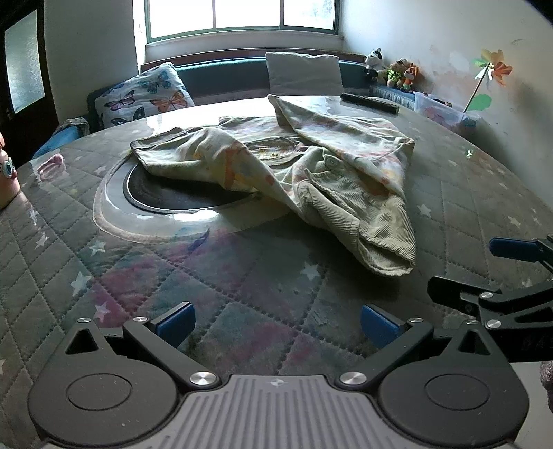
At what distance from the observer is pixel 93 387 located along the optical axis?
0.045m

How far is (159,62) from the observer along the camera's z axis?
5.465 ft

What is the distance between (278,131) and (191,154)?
0.153 m

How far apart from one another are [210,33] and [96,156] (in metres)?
2.397

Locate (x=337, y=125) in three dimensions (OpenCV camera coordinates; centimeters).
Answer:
(9.3, -18.5, 37.0)

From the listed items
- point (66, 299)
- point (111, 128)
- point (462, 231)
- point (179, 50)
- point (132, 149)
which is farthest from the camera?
point (179, 50)

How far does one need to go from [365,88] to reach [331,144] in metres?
2.126

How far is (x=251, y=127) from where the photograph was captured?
1.356ft

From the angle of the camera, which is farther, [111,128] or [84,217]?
[111,128]

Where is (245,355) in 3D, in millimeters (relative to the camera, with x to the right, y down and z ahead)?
(-19, 66, 138)

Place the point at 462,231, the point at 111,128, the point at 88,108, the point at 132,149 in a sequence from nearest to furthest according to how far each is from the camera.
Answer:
the point at 462,231 < the point at 132,149 < the point at 111,128 < the point at 88,108

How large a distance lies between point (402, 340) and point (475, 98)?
5.521 feet

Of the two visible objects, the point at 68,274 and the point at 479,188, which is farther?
the point at 479,188

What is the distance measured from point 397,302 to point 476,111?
1.733m

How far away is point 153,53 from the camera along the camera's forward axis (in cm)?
174.4

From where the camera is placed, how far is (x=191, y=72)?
147.9 centimetres

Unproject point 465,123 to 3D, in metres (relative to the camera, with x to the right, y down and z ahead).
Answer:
(1.146, -0.732, 1.132)

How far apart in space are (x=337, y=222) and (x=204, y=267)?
10.3 centimetres

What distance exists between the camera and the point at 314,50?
1.951 m

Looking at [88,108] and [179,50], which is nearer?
[88,108]

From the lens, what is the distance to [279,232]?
0.215 m

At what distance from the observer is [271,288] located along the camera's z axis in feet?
0.572

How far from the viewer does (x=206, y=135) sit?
29.9 cm
